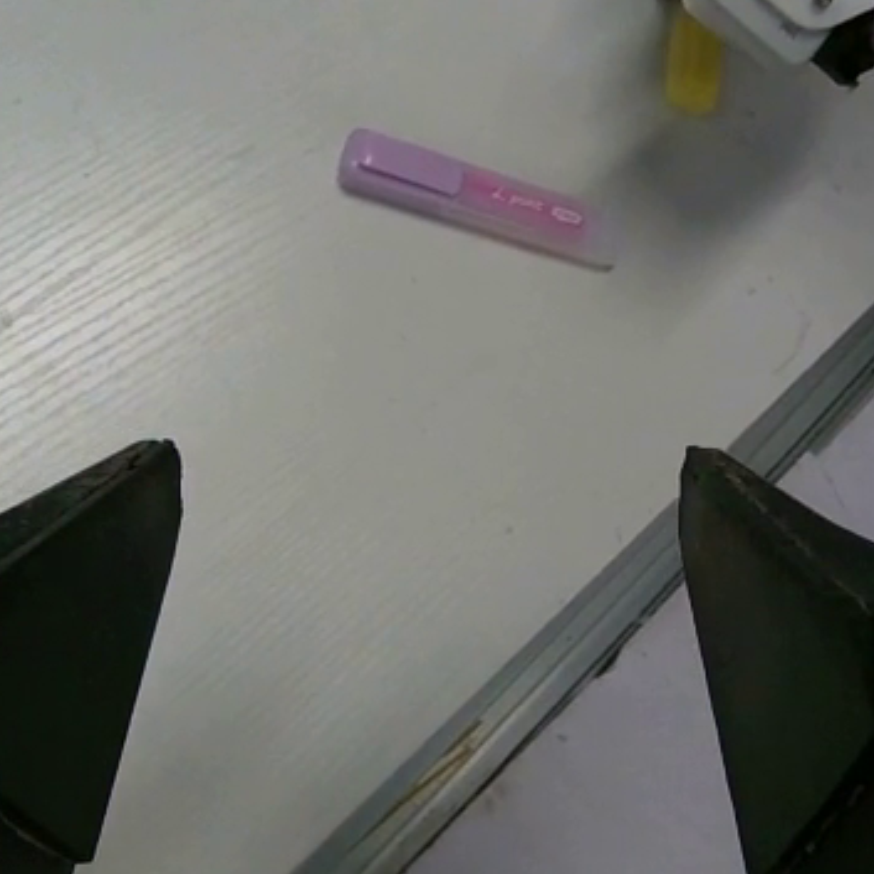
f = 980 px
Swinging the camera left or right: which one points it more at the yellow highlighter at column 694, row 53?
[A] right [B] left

[A] right

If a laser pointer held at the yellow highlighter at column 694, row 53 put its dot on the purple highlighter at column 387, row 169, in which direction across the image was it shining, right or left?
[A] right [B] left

[B] left

